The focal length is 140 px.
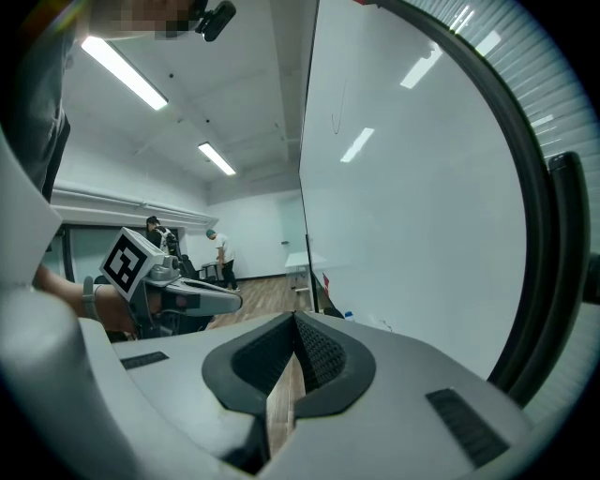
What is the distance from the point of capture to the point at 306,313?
0.10m

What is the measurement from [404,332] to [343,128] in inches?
14.73

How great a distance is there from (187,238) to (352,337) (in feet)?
14.94

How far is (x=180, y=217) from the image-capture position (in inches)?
114.98

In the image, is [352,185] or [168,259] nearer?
[168,259]

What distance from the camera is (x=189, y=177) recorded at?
311.6 centimetres

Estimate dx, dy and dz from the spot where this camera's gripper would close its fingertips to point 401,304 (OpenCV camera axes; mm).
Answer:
(143, 33, 50)

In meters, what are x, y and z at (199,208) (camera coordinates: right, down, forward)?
(-2.916, -0.919, 3.577)

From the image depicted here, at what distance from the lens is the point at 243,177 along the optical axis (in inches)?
145.73

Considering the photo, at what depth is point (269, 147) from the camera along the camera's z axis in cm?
294.3

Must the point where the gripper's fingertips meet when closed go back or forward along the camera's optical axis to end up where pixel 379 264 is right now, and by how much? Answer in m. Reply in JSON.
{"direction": "forward", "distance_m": 0.104}

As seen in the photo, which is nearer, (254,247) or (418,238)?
(418,238)

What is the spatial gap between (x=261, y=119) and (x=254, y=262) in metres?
3.39

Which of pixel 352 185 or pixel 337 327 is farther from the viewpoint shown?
pixel 352 185

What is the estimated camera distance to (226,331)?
0.07 m

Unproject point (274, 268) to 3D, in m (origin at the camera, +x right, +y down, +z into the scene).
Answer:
(-0.701, 0.788, 3.843)

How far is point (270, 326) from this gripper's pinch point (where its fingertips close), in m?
0.03

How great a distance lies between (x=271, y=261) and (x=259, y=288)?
2.712 ft

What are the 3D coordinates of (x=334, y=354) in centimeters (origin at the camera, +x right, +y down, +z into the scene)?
(1.8, 6.0, 6.1)

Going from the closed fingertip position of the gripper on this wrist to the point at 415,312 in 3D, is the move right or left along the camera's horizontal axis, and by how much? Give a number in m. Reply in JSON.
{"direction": "right", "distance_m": 0.145}

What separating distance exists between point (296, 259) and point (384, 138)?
6.466 feet

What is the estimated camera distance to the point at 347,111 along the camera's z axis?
20.8 cm

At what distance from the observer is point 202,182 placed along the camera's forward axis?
358.2 centimetres

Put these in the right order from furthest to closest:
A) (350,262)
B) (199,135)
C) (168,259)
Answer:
(199,135) → (350,262) → (168,259)

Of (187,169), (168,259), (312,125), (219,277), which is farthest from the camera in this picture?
(219,277)

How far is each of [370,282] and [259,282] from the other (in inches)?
149.76

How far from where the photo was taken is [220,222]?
3847 mm
